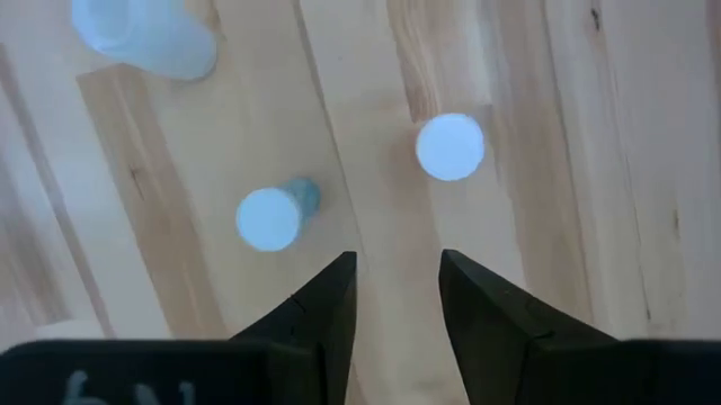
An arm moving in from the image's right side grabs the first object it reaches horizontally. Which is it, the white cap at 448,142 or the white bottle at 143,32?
the white cap

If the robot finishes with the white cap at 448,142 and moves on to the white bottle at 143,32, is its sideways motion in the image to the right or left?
left

